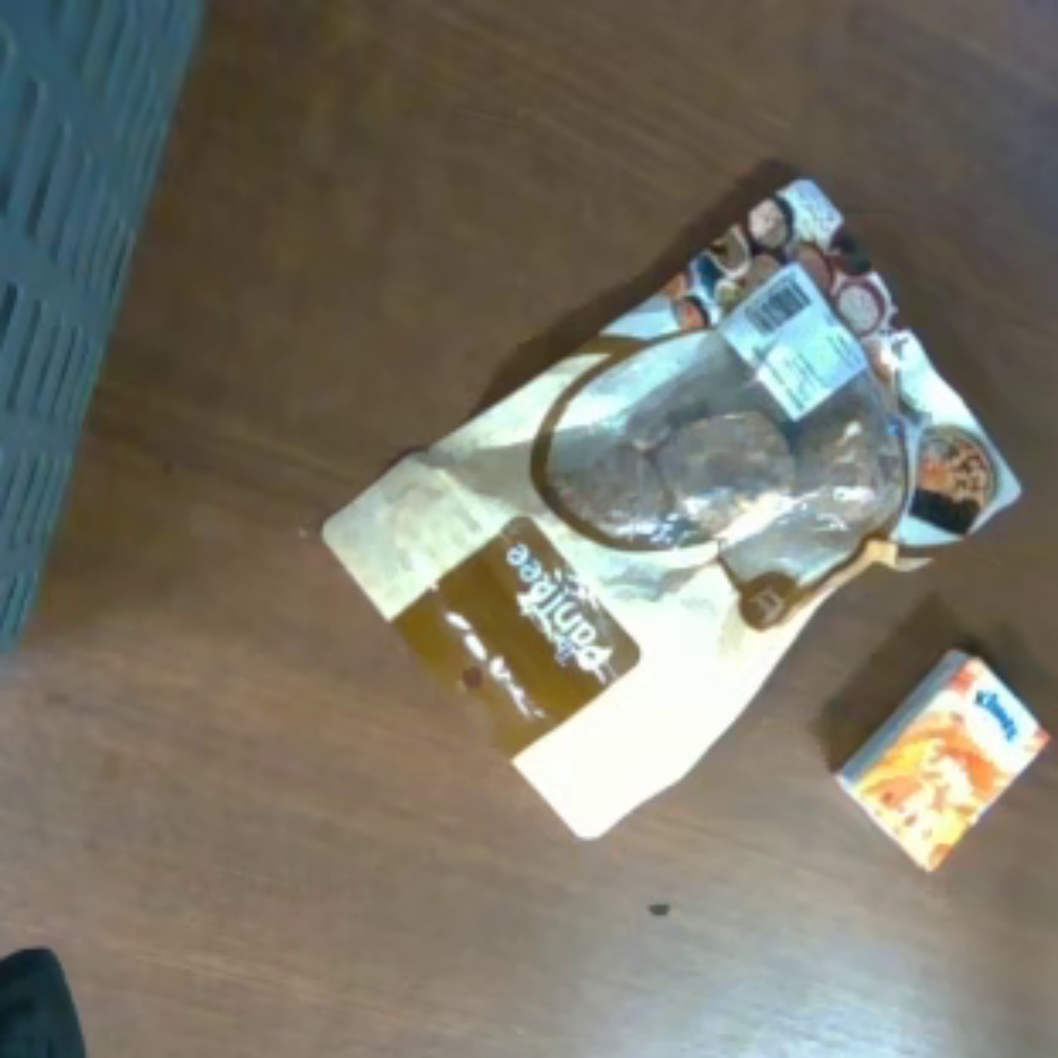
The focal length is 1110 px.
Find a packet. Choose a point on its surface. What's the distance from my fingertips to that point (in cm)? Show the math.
Where the fingertips would meet: pixel (621, 1006), depth ~ 9.5 cm
Packet: pixel (600, 556), depth ~ 40.8 cm
Ahead = object depth - fingertip depth = 40.8 - 9.5 = 31.3 cm
Right of the fingertips ~ -1.1 cm
Down from the fingertips ~ -5.6 cm
Straight-line distance = sqrt(ahead**2 + right**2 + down**2) = sqrt(31.3**2 + (-1.1)**2 + (-5.6)**2) = 31.8 cm
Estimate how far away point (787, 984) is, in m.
0.467
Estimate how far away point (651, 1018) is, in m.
0.456
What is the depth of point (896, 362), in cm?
43.0
